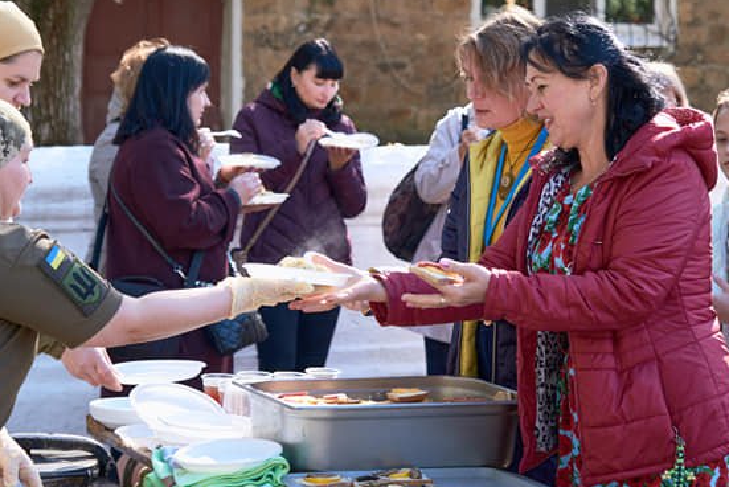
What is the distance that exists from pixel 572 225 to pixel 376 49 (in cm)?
971

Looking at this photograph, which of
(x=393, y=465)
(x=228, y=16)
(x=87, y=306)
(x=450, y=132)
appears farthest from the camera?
(x=228, y=16)

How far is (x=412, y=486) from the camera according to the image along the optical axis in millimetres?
3497

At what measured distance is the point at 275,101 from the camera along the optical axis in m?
6.49

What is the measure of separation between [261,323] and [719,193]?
9.08 feet

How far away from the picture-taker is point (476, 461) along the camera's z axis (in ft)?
12.3

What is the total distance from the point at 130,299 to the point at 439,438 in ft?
2.84

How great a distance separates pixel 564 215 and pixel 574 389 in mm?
416

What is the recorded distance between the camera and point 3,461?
327 centimetres

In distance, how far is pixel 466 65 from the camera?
4.50 metres

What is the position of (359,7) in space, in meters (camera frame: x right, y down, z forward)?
(-0.04, -1.97, 13.13)

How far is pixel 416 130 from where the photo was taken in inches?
529

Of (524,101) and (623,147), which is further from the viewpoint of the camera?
(524,101)

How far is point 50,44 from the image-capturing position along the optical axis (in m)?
9.29

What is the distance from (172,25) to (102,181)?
295 inches

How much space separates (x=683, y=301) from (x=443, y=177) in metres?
2.01

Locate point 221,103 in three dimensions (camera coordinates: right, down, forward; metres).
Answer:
(-1.17, -1.15, 12.98)

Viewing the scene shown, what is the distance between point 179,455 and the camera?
11.8 feet

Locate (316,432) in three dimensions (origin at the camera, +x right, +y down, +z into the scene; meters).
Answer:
(-0.11, 0.43, 3.62)

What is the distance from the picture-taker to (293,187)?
635 cm

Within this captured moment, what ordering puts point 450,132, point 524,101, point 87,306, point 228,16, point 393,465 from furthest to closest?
point 228,16
point 450,132
point 524,101
point 393,465
point 87,306

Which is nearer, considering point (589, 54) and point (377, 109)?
point (589, 54)

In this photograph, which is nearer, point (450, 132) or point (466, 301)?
point (466, 301)
